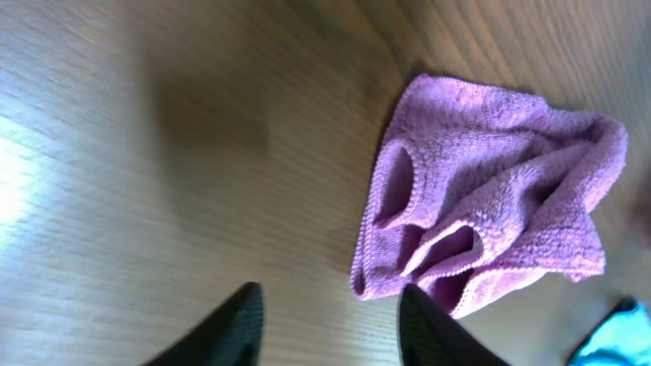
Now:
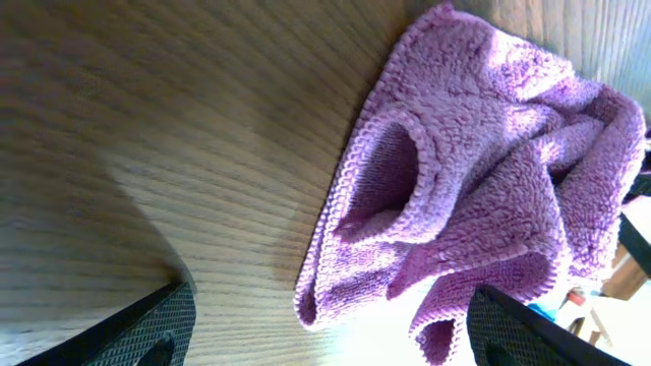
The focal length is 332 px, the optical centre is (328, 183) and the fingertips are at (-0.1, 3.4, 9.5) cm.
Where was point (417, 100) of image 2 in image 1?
[414, 131]
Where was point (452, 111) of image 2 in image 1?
[435, 137]
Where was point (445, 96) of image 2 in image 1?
[436, 127]
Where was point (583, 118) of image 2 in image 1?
[578, 141]
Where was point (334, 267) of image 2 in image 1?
[375, 250]
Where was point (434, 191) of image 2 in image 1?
[426, 184]
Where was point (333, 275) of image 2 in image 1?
[374, 256]
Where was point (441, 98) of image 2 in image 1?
[432, 129]
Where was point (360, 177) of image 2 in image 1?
[385, 182]
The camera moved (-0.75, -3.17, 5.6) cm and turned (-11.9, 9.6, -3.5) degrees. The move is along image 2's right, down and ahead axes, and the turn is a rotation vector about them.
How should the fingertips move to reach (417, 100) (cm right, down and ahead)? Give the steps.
Match in image 1: (414, 131)
Lens distortion: small
Corrected for the turn = (414, 131) rotated by (11.9, -9.6, 3.5) degrees = (365, 63)
Shift in x = 365 − 417 = -52 px
Pixels from centre = 365 − 328 = 37 px
Depth = (focal length × move right − pixels from centre × move ahead) / shift = (332 × (-0.75) − 37 × 5.6) / (-52) = (-249 − 207.2) / (-52) = -456.2 / (-52) = 8.8 cm
Right of the camera = (x − centre x) × depth / focal length = (417 − 328) × 8.8 / 332 = 2.4 cm
Down from the camera = (y − centre y) × depth / focal length = (100 − 183) × 8.8 / 332 = -2.2 cm
From the fingertips = (right, down, depth) − fingertips = (2.4, -2.2, 8.8) − (-0.1, 3.4, 9.5) = (2.5, -5.6, -0.7) cm
Between the fingers? no
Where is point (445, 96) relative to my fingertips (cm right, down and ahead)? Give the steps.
Match in image 1: (436, 127)
Lens distortion: small
Corrected for the turn = (436, 127) rotated by (11.9, -9.6, 3.5) degrees = (387, 62)
Shift in x = 387 − 445 = -58 px
Pixels from centre = 387 − 328 = 59 px
Depth = (focal length × move right − pixels from centre × move ahead) / shift = (332 × (-0.75) − 59 × 5.6) / (-58) = (-249 − 330.4) / (-58) = -579.4 / (-58) = 10.0 cm
Right of the camera = (x − centre x) × depth / focal length = (445 − 328) × 10.0 / 332 = 3.5 cm
Down from the camera = (y − centre y) × depth / focal length = (96 − 183) × 10.0 / 332 = -2.6 cm
From the fingertips = (right, down, depth) − fingertips = (3.5, -2.6, 10.0) − (-0.1, 3.4, 9.5) = (3.6, -6.0, 0.5) cm
Between the fingers? no
